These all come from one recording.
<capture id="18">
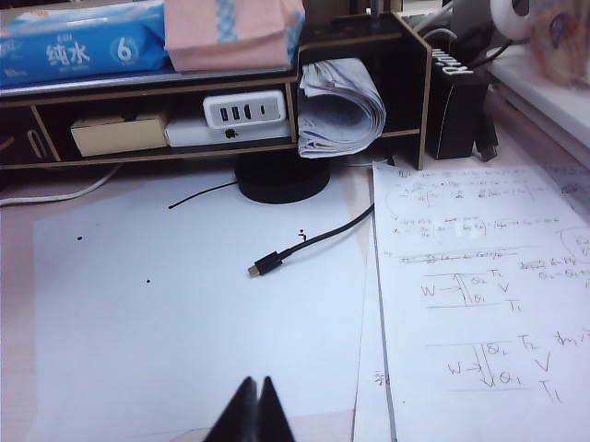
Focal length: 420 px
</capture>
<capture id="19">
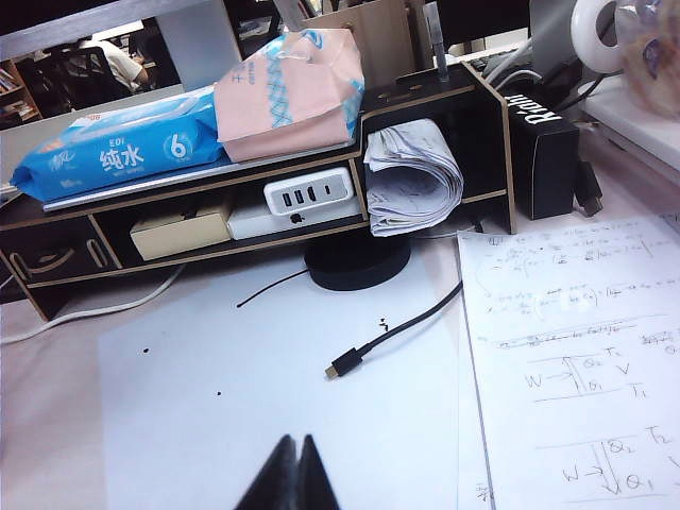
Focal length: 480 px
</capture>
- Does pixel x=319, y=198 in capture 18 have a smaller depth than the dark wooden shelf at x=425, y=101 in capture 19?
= yes
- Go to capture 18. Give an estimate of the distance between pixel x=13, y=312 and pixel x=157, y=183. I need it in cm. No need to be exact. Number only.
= 19
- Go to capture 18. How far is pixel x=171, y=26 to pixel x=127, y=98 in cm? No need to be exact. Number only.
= 12
